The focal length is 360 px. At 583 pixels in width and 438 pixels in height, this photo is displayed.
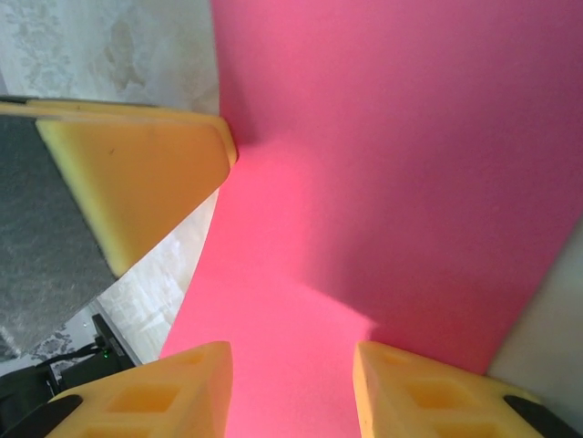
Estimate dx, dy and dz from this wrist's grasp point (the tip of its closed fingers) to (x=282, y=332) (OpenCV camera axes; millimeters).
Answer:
(-4, 2, 28)

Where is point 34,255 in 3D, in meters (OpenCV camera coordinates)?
(-0.046, 0.006, 0.063)

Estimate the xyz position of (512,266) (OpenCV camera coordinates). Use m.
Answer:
(0.038, 0.008, 0.061)

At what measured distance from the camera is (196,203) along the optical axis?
0.082 metres

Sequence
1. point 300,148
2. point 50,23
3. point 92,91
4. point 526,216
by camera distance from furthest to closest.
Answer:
point 50,23, point 92,91, point 300,148, point 526,216

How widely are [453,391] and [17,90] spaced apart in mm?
535

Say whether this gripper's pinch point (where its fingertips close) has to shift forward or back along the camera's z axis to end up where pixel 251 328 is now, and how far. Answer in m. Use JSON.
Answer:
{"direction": "forward", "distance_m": 0.044}

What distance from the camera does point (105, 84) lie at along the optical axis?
0.610ft

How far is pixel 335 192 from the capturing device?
0.278 ft

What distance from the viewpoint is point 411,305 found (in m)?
0.078

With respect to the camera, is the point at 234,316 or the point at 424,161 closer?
the point at 424,161

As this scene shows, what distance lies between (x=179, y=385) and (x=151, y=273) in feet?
0.549

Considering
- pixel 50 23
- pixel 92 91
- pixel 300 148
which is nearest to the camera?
pixel 300 148

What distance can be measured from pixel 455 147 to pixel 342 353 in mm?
64

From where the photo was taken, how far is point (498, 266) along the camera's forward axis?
0.062 meters

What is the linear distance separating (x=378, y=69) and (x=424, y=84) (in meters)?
0.010

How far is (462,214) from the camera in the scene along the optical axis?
6.4 cm

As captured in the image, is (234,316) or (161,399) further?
(234,316)

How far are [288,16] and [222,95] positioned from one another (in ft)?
0.115

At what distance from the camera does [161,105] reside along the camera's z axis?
142 mm

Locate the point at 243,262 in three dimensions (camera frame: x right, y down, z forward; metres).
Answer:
(-0.017, 0.014, 0.128)

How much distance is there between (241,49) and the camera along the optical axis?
9.6 centimetres

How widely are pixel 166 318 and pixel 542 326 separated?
21.3cm

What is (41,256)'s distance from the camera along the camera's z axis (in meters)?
0.064

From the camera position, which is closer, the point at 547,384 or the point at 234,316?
the point at 547,384

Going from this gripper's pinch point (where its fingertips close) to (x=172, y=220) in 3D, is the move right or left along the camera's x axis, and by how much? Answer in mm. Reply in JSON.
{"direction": "left", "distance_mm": 26}

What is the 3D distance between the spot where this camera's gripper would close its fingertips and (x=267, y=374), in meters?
0.052
